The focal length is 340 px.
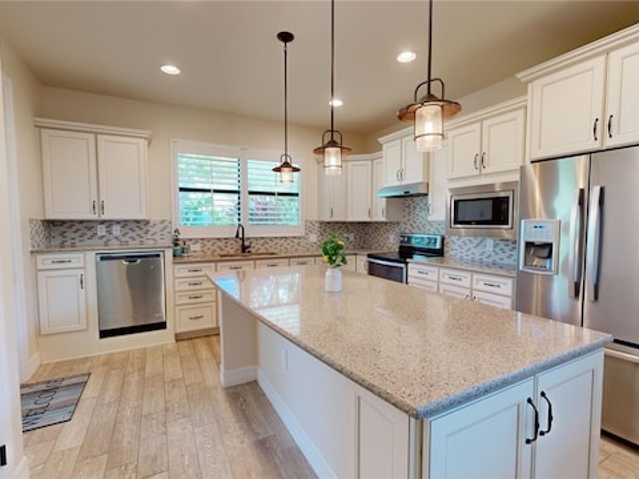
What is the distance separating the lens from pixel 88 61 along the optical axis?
3.03m

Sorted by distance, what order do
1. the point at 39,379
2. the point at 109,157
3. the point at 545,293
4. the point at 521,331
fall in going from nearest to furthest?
the point at 521,331 → the point at 545,293 → the point at 39,379 → the point at 109,157

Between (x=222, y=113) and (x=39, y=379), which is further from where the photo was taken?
(x=222, y=113)

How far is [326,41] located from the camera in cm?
266

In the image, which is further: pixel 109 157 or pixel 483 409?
pixel 109 157

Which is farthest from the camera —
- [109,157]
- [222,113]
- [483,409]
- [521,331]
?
[222,113]

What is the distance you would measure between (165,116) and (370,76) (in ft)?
8.21

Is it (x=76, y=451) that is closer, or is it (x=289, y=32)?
(x=76, y=451)

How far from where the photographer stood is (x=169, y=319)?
12.4 feet

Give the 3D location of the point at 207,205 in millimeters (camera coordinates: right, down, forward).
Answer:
(-1461, -441, 4410)

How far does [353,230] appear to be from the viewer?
5.48 meters

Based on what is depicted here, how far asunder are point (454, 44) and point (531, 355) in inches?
100

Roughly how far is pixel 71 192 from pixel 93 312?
1240mm

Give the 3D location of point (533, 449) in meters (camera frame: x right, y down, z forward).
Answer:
(0.71, 0.70, 1.12)

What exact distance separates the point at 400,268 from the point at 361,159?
1835 millimetres

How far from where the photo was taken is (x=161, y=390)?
2.73 meters

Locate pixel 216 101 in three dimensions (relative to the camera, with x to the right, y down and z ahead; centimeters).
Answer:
(-122, -162, 400)

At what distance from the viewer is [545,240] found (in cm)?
231

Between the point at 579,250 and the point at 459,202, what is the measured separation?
1.35 metres

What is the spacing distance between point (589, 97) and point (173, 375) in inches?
149

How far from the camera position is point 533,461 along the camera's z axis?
1.13 meters

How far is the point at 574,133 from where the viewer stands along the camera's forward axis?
7.32 feet

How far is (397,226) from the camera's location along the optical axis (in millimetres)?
4886
